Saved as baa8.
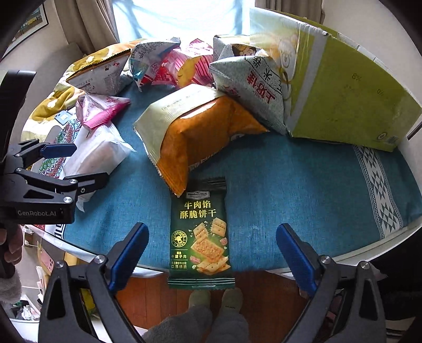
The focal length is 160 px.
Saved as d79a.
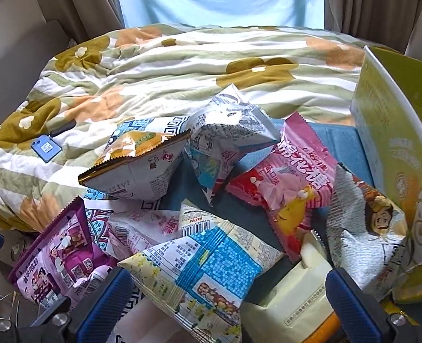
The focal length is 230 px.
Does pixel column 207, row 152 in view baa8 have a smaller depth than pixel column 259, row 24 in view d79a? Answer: Yes
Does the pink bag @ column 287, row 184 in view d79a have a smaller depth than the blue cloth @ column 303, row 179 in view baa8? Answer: No
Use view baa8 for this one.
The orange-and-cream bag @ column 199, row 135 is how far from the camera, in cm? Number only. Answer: 11.2
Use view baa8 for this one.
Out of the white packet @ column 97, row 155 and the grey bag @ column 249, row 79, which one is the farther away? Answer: white packet
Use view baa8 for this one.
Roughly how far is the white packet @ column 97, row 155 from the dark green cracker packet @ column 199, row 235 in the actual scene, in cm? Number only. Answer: 12.9
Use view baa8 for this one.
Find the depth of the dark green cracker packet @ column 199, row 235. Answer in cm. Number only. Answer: 11.4
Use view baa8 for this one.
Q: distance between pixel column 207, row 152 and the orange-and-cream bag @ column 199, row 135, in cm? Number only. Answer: 2.5
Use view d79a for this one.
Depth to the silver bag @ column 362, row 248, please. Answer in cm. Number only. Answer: 13.1
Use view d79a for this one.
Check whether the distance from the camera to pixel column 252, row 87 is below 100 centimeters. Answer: Yes
